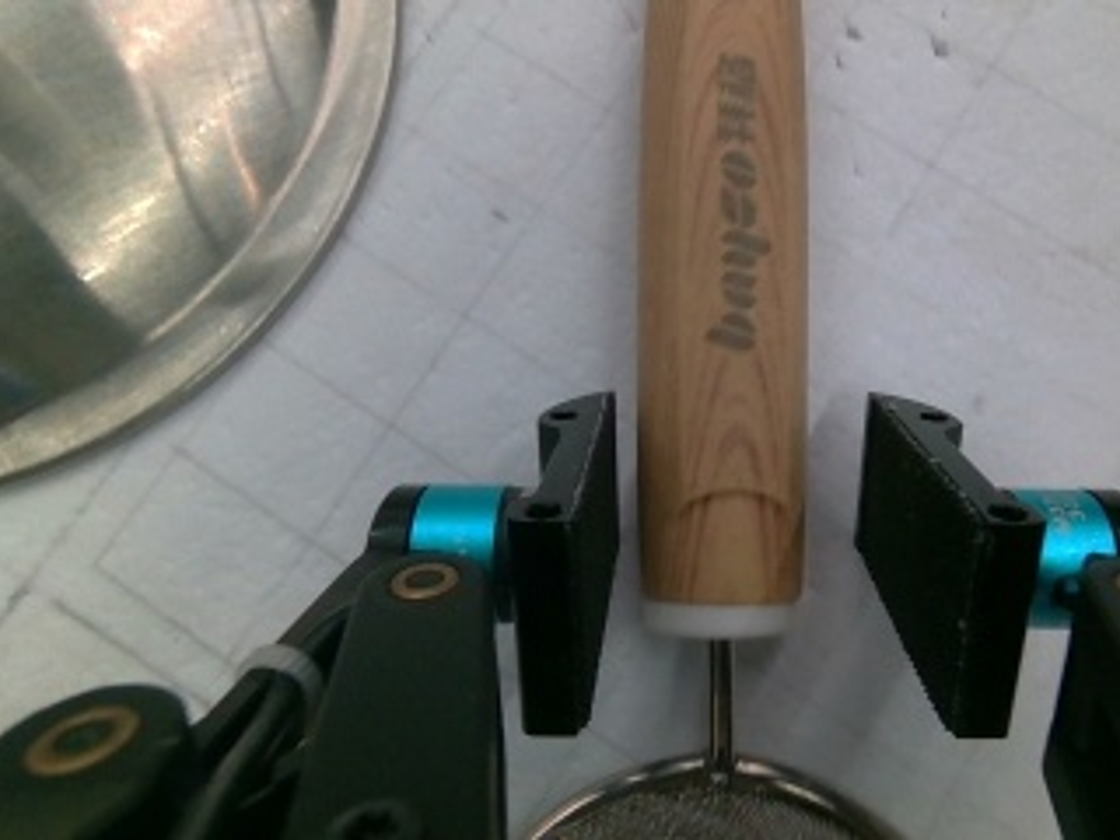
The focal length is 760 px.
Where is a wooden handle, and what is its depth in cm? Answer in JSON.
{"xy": [722, 246], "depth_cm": 9.7}
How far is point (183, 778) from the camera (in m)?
0.051
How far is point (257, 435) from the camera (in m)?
0.111
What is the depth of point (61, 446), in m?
0.108
